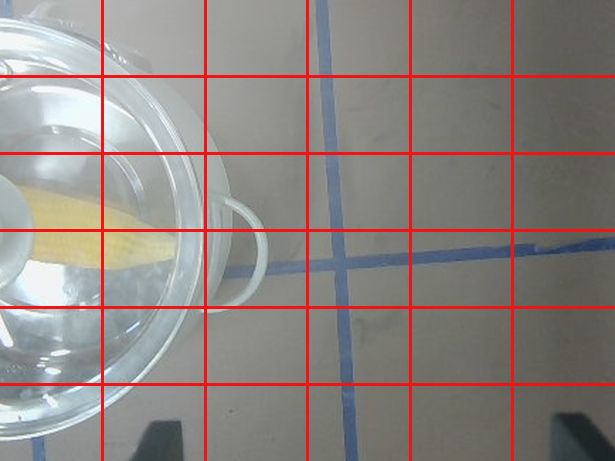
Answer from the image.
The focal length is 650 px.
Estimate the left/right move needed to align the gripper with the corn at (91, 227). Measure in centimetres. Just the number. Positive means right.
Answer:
-14.5
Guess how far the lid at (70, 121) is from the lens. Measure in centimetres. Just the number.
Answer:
39.5
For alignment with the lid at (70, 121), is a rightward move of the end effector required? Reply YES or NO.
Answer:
NO
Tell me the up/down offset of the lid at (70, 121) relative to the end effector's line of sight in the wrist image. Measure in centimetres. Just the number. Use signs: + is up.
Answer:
8.0
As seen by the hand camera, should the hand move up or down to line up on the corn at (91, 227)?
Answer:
up
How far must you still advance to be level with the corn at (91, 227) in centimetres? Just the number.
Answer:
23.1
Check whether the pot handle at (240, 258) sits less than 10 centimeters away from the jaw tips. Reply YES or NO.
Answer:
NO
